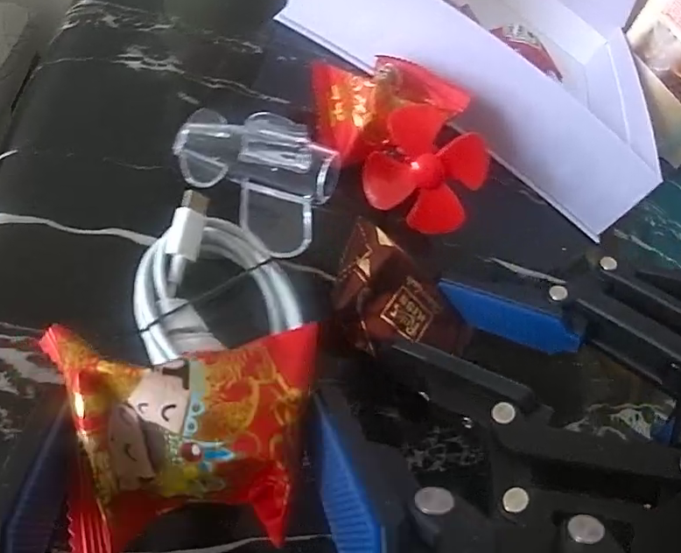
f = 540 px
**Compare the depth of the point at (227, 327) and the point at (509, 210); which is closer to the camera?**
the point at (227, 327)

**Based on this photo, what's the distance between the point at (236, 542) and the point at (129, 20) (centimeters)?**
23.2 cm

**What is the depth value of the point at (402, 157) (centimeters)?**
22.4 cm

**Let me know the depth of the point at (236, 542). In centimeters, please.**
14.4 cm

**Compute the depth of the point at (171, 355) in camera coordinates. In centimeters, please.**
14.5 cm

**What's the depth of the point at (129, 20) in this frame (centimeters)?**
22.6 cm

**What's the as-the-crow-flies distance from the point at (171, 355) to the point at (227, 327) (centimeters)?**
3.2 cm

